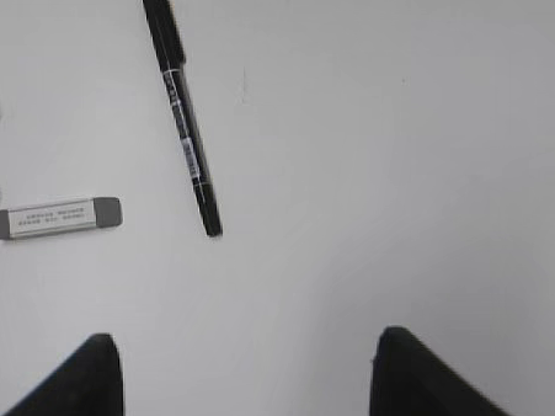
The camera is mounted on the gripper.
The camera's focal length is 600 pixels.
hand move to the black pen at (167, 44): left: 4 centimetres; up: 4 centimetres; forward: 24 centimetres
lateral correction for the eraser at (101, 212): left
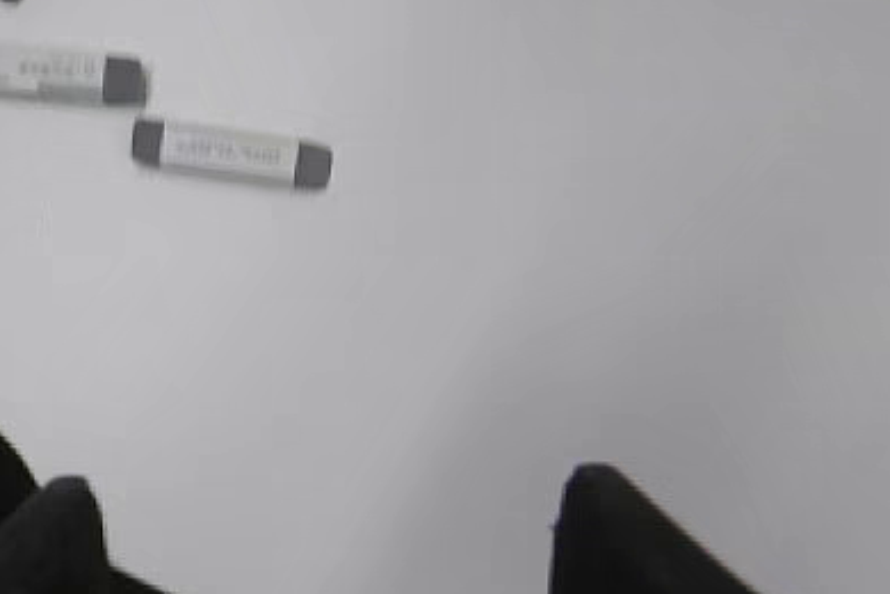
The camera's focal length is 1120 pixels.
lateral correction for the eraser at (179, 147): left
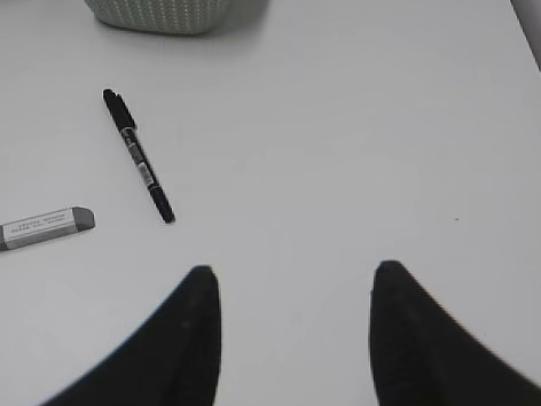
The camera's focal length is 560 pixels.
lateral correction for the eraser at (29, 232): left
